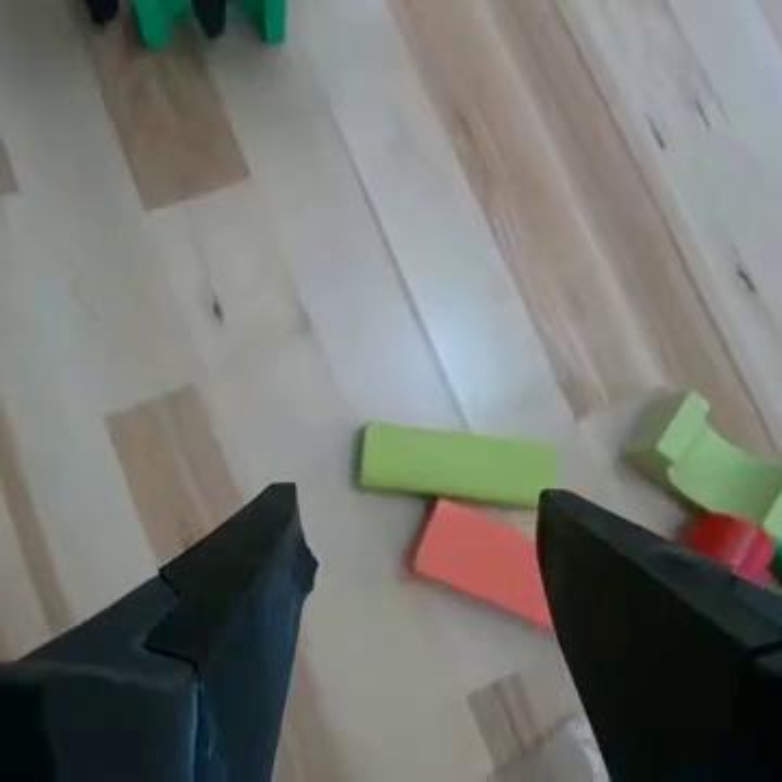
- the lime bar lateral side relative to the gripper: right
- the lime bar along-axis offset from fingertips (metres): 0.148
